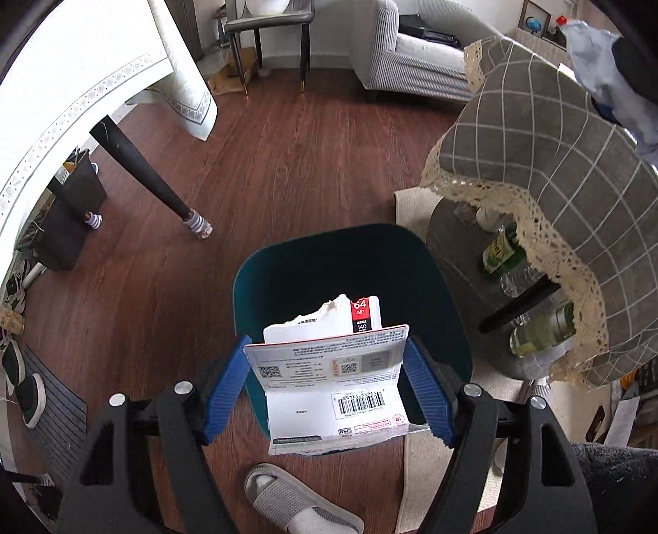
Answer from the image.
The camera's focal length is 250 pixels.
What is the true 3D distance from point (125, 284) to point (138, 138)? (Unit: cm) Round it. 90 cm
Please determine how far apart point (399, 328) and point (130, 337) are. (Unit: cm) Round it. 66 cm
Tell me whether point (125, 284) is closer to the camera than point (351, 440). No
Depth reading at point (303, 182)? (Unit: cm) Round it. 70 cm
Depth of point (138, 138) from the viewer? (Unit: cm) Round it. 89 cm
